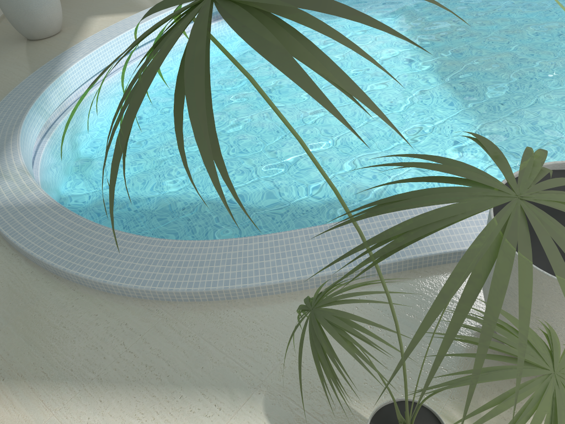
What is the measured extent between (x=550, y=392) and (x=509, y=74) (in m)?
3.86

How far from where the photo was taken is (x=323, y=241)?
248 centimetres

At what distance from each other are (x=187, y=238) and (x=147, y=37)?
3.32 m

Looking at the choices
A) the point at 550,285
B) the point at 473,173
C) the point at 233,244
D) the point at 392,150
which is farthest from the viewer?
the point at 392,150

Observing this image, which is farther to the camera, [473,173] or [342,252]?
[342,252]

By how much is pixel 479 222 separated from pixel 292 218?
116 cm

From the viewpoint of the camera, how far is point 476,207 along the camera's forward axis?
635 millimetres

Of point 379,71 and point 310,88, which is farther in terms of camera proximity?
point 379,71

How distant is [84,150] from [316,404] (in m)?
3.13

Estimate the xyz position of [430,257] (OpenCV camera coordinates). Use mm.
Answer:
(708, 218, 2338)

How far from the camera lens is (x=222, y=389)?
2.02 meters

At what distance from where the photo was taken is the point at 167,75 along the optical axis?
5090 mm

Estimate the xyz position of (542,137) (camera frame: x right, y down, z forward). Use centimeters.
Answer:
(186, -53, 350)

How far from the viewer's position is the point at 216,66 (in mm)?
5113

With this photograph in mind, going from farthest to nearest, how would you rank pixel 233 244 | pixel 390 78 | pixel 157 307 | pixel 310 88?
pixel 390 78 → pixel 233 244 → pixel 157 307 → pixel 310 88

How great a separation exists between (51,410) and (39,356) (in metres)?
0.31

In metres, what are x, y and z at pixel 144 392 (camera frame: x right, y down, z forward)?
(-0.58, 0.76, 2.05)

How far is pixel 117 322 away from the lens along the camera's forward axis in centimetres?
235

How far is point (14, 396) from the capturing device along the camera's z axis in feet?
6.91

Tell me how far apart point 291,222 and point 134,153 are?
162 cm

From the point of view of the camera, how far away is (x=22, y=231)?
2.84 metres

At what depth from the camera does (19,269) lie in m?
2.72

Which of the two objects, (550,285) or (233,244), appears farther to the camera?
(233,244)
